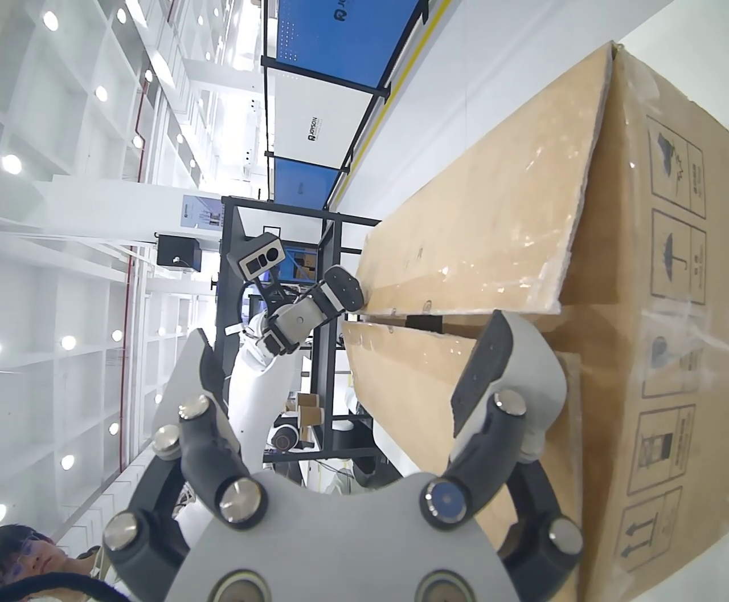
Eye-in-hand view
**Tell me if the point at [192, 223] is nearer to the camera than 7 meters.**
Yes.

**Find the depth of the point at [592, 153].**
0.10 meters.

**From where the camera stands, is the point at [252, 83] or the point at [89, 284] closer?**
The point at [89, 284].

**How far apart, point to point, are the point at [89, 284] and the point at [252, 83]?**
4.04 meters.

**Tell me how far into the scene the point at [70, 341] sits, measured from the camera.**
3.50 meters.

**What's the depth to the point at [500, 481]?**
0.06 meters.

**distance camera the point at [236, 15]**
4.57 meters.

